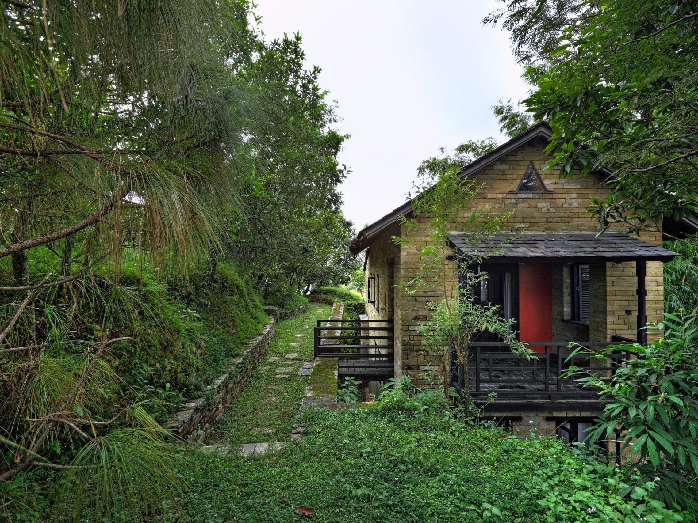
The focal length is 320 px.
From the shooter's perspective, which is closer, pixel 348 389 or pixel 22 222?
pixel 22 222

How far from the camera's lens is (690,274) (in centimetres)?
754

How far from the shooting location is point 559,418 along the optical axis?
206 inches

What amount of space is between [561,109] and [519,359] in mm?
5505

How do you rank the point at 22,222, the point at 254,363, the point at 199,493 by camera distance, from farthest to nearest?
the point at 254,363
the point at 199,493
the point at 22,222

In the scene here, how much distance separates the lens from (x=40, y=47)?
128 cm

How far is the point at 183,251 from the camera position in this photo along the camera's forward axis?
1619 mm

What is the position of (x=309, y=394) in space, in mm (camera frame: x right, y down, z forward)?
(-686, 2312, 5632)

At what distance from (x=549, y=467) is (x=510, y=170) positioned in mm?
5247

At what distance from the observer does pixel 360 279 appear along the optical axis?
102 feet

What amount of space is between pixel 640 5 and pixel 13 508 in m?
5.20

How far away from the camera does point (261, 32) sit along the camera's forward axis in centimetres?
784

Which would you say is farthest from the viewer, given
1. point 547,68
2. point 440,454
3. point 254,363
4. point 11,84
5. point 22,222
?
point 547,68

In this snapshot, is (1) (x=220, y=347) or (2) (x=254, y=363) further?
(2) (x=254, y=363)

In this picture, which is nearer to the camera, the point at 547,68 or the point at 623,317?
the point at 623,317

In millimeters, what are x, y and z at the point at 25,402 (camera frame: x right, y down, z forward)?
(-1451, 635, 1447)

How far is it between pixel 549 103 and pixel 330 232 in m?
5.79

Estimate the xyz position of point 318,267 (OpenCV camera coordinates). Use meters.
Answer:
(-0.85, 0.18, 9.10)

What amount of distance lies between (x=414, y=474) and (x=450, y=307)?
2494mm

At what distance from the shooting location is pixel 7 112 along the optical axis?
1775 mm

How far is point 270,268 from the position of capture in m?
8.75

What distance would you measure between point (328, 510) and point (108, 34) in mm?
3278

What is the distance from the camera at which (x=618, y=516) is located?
2.38m
